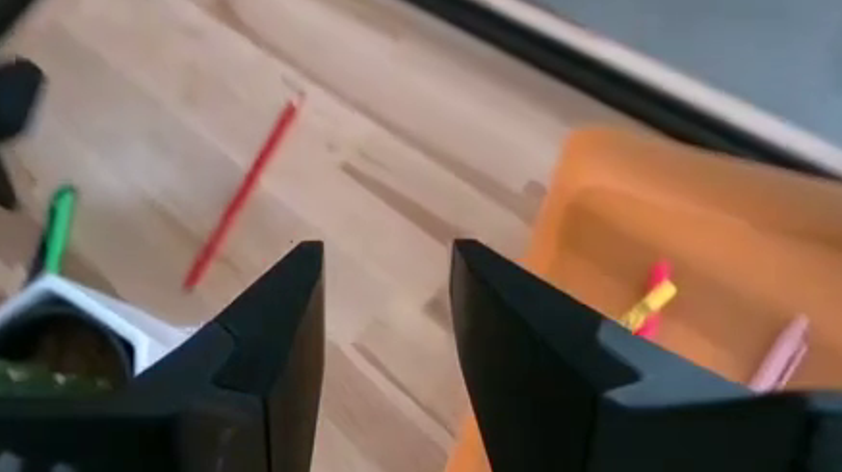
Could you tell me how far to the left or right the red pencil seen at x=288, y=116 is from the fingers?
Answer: left 4.8 cm
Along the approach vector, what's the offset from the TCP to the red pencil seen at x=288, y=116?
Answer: 38.2 cm
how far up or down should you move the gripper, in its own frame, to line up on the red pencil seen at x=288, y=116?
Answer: down 8.8 cm
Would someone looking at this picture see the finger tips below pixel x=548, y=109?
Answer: yes
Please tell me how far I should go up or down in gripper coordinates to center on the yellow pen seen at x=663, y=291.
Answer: down 14.4 cm
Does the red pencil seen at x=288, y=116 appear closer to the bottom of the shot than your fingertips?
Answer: no
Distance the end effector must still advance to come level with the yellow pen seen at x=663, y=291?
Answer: 21.6 cm
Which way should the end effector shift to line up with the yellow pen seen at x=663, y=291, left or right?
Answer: right
